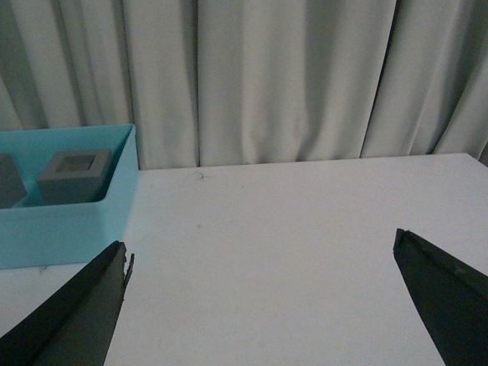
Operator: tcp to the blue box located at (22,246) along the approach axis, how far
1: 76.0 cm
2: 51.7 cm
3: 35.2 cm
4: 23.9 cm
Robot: 4: 23.9 cm
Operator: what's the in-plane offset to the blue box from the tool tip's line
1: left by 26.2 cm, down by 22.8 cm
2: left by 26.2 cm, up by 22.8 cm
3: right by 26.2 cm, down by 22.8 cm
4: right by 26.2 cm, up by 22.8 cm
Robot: 1: left by 26.2 cm, down by 22.8 cm
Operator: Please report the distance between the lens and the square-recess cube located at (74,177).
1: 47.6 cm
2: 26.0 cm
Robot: 1: 47.6 cm
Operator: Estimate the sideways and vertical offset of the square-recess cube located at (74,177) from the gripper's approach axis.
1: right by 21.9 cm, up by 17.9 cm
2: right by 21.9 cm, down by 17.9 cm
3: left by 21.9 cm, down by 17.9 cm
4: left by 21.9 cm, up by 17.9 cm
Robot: 3: left by 21.9 cm, down by 17.9 cm
